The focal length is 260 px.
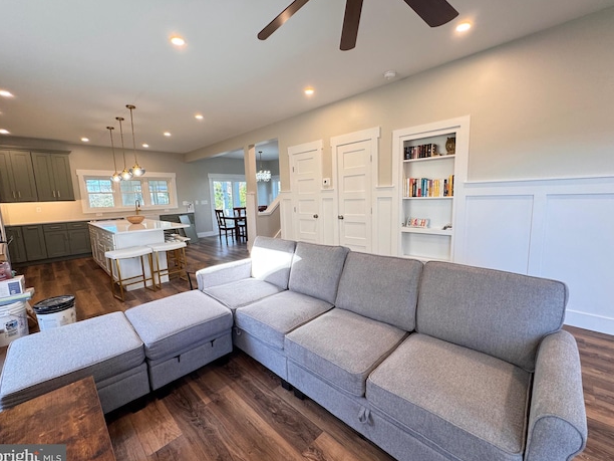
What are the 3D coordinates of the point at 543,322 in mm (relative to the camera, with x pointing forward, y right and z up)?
(1308, 1184, -462)

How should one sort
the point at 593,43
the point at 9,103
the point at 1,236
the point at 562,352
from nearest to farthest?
the point at 562,352
the point at 593,43
the point at 9,103
the point at 1,236

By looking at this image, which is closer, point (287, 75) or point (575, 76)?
point (575, 76)

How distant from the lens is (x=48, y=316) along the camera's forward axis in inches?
97.2

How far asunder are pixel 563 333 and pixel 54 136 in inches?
325

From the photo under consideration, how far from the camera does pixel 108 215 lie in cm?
687

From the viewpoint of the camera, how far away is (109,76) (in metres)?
3.06

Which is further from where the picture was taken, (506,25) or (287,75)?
(287,75)

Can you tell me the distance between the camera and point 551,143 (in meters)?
2.52

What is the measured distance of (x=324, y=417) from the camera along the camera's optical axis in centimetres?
163

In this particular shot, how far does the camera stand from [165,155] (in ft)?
25.7

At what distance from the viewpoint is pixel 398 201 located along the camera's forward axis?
3568 mm

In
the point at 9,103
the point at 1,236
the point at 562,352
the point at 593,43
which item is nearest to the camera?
the point at 562,352

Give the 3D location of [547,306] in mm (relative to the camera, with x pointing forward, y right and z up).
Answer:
(1312, 1208, -383)

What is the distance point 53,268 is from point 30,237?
905 mm

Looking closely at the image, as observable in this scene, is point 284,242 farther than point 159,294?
No

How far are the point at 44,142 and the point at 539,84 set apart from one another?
8815 millimetres

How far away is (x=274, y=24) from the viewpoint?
67.8 inches

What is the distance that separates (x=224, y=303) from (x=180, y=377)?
58 centimetres

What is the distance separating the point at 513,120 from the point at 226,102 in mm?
3686

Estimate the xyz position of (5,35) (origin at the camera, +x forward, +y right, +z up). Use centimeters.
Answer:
(223, -255, 165)

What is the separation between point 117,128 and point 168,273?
327 cm

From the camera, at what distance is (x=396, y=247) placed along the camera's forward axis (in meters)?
3.65
